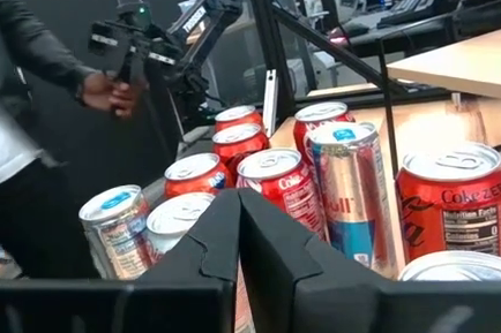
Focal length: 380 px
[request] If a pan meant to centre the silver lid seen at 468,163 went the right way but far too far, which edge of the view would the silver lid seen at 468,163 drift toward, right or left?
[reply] left
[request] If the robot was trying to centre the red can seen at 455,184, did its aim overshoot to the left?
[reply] yes
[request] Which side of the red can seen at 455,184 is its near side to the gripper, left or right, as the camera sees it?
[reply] left
